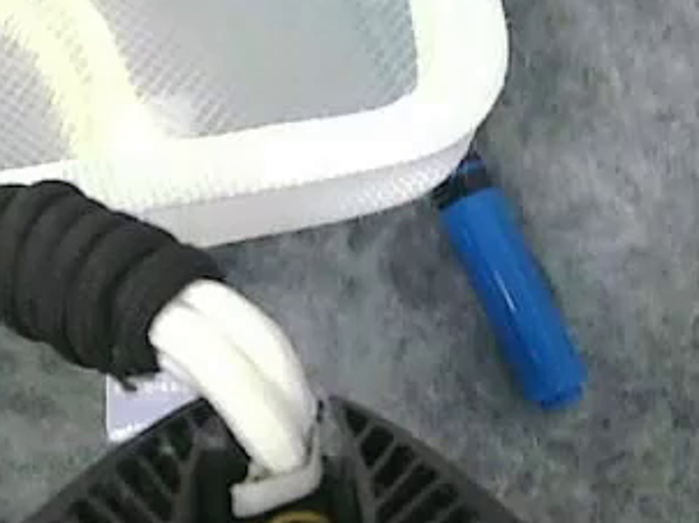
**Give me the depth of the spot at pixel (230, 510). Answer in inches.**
about 4.6 inches

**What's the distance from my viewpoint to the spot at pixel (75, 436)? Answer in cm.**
about 18.5 centimeters

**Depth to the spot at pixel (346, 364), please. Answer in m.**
about 0.189 meters

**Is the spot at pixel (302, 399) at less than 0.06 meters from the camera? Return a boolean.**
false

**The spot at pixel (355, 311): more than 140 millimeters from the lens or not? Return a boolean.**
true

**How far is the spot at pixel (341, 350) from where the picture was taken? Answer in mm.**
about 190 millimeters

